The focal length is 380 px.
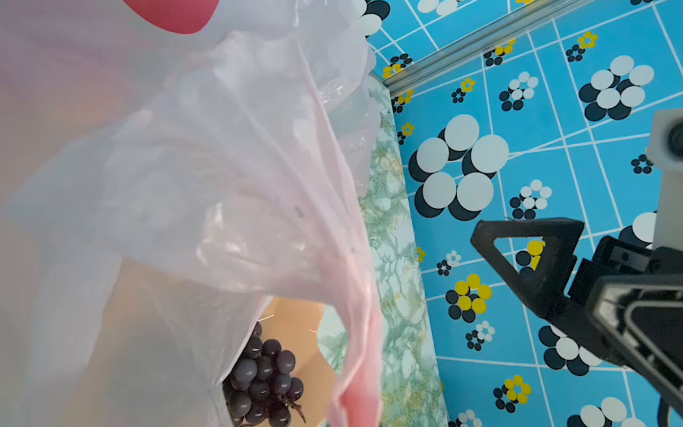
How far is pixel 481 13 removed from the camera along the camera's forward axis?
73.6 centimetres

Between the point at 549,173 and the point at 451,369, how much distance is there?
414 millimetres

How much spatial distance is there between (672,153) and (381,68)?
0.732 metres

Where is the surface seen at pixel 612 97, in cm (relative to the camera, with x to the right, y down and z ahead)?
(49.0, -19.6, 66.4)

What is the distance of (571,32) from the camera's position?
2.335 ft

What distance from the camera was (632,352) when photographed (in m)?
0.160

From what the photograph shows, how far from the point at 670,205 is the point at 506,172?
0.580 meters

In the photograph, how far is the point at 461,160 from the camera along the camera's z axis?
817mm

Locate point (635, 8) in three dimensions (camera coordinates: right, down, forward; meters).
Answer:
(0.529, -0.344, 0.653)

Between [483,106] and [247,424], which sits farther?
[483,106]

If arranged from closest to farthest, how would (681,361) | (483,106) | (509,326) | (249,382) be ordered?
1. (681,361)
2. (249,382)
3. (509,326)
4. (483,106)

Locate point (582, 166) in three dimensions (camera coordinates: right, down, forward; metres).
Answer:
(0.445, -0.082, 0.684)

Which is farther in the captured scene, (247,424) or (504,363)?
(504,363)

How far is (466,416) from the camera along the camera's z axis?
761 millimetres

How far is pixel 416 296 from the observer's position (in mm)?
743

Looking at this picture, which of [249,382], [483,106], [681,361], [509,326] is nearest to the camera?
[681,361]

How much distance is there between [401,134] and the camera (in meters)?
0.910

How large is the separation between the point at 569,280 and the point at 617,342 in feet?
0.321

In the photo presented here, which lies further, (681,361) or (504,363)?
(504,363)

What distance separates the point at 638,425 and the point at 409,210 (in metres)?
0.505

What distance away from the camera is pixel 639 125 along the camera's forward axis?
2.091 ft

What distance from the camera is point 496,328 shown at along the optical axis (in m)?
0.744

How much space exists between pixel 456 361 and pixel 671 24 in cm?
68.8
